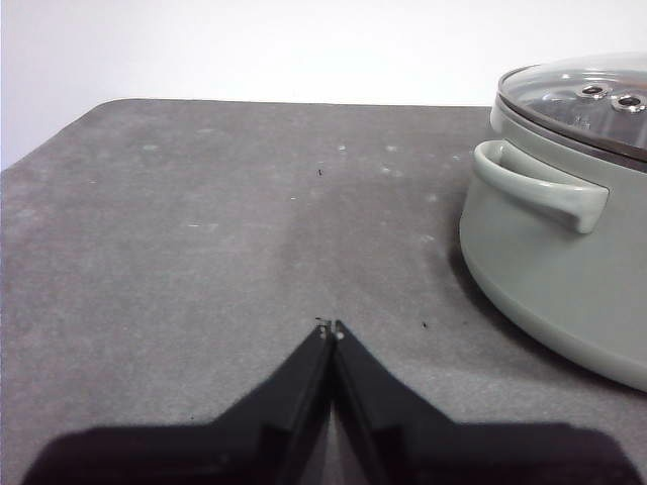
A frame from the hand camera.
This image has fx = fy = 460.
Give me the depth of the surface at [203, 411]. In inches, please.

9.8 in.

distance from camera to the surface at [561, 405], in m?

0.255 m.

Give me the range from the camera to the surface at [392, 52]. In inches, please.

28.3 in.

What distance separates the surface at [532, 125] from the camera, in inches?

10.0 in.

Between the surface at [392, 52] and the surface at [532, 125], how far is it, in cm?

52.1 cm.

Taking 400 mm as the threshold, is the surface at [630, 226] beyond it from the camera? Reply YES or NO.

NO.

